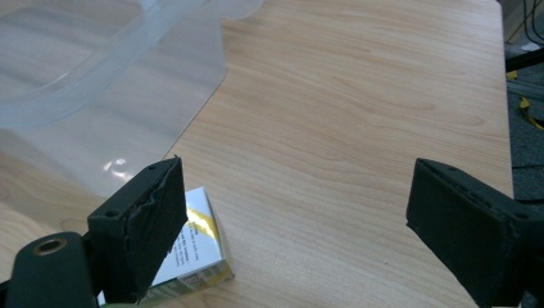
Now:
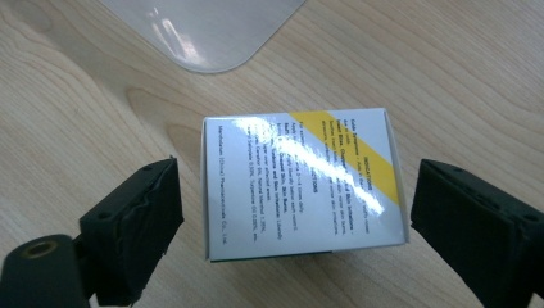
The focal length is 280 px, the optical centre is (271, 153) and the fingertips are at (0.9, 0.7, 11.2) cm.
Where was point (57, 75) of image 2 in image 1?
[10, 226]
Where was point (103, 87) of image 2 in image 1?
[44, 225]
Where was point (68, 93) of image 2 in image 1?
[18, 236]
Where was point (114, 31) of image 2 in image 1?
[53, 186]
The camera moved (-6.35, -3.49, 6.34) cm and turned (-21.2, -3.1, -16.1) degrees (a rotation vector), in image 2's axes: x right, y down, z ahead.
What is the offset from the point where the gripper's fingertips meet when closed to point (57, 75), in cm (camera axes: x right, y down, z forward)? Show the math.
Same point in image 1: (10, 226)
Lens distortion: small
With the camera's turn undone = (10, 226) rotated by (21.2, 3.1, 16.1) degrees = (37, 50)
Disparity in y = 50 - 75 = -25 px
Pixels from centre = 50 - 153 = -103 px
Depth = (focal length * move down - pixels from centre * move ahead) / disparity = (280 * (-3.49) - (-103) * 6.34) / (-25) = (-977.2 - (-653.02)) / (-25) = -324.18 / (-25) = 13.0 cm
Right of the camera ~ -10.1 cm
Down from the camera ~ -3.7 cm
Offset = (right, down, depth) - fingertips = (-10.1, -3.7, 13.0) - (0.9, 0.7, 11.2) = (-11.0, -4.4, 1.8) cm
Would the fingertips close on that exact spot? no
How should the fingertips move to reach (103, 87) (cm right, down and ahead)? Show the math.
Same point in image 1: (44, 225)
Lens distortion: small
With the camera's turn undone = (44, 225) rotated by (21.2, 3.1, 16.1) degrees = (68, 58)
Disparity in x = 68 - 103 = -35 px
Pixels from centre = 68 - 271 = -203 px
Depth = (focal length * move right - pixels from centre * move ahead) / disparity = (280 * (-6.35) - (-203) * 6.34) / (-35) = (-1778 - (-1287.02)) / (-35) = -490.98 / (-35) = 14.0 cm
Right of the camera = (x - centre x) * depth / focal length = (103 - 271) * 14.0 / 280 = -8.4 cm
Down from the camera = (y - centre y) * depth / focal length = (87 - 153) * 14.0 / 280 = -3.3 cm
Offset = (right, down, depth) - fingertips = (-8.4, -3.3, 14.0) - (0.9, 0.7, 11.2) = (-9.3, -4.0, 2.8) cm
Would the fingertips close on that exact spot? no
